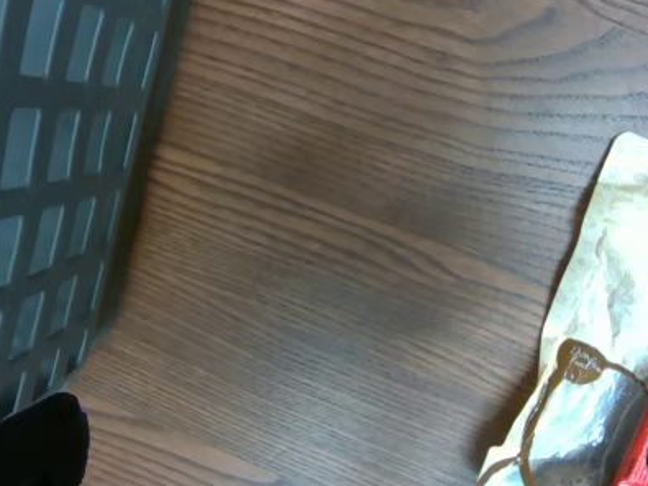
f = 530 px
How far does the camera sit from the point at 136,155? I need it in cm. Depth: 25.7cm.
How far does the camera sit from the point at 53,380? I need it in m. Roughly 0.252m.
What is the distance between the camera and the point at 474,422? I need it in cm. It's roughly 28.0cm from the lens.
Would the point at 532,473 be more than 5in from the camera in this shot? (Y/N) Y.
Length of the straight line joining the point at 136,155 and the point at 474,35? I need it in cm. It's about 16.9cm.
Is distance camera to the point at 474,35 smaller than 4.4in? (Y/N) N.
